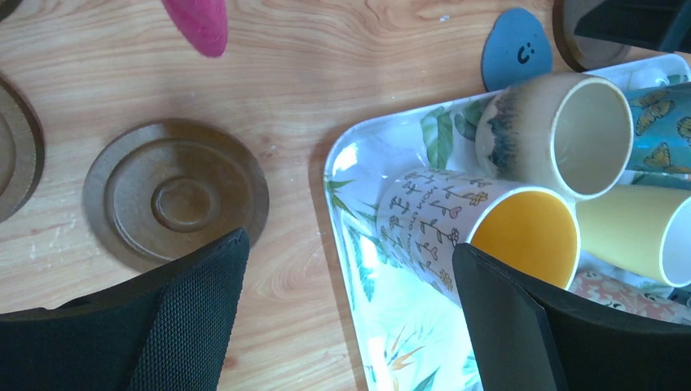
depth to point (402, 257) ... 0.253 meters
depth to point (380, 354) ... 0.325 meters
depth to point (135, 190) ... 0.232 meters
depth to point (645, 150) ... 0.331 meters
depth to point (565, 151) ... 0.288 meters
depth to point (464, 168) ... 0.318 meters
